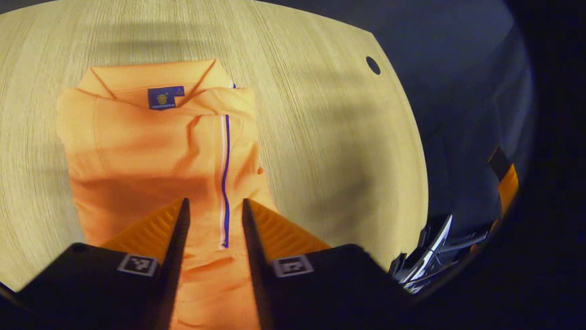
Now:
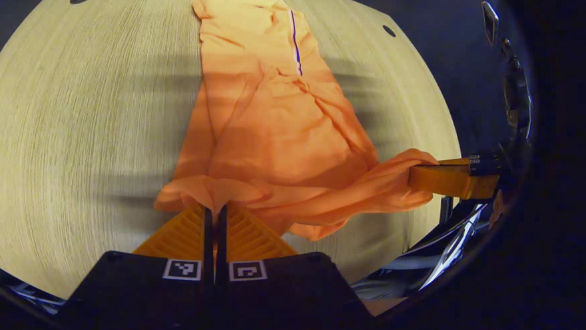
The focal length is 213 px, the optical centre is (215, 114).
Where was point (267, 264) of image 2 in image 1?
on the gripper
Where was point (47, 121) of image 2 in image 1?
out of view
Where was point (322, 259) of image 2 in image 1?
on the gripper
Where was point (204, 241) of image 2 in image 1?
on the gripper
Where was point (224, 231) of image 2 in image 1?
on the gripper
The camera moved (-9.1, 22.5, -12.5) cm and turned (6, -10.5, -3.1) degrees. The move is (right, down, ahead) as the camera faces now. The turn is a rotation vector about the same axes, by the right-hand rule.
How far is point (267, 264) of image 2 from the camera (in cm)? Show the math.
Same point in image 1: it moves with the camera, so can't triangulate
Depth by eye: about 6.5 cm
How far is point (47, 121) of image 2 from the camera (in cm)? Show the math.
Same point in image 1: out of view, so can't triangulate
Depth by eye: about 21.4 cm
